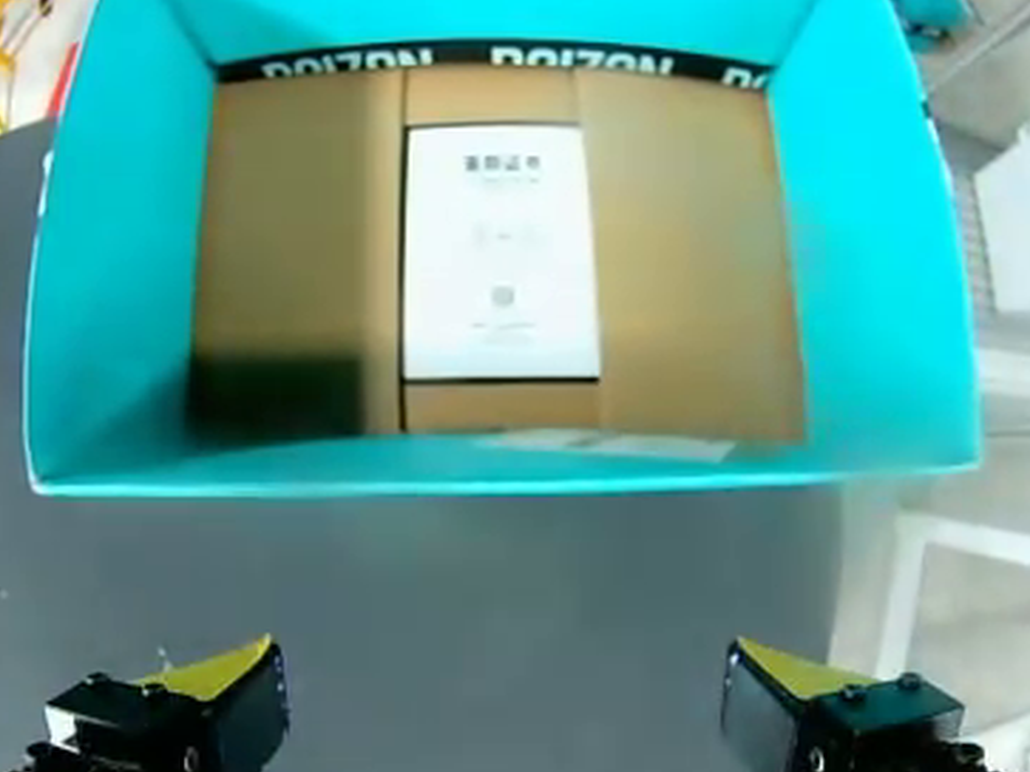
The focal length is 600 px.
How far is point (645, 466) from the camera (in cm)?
21.5
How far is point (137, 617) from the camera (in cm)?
34.6
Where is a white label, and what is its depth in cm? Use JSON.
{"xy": [500, 254], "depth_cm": 34.4}
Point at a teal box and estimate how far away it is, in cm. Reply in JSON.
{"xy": [112, 200], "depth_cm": 23.7}
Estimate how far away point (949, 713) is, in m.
0.06
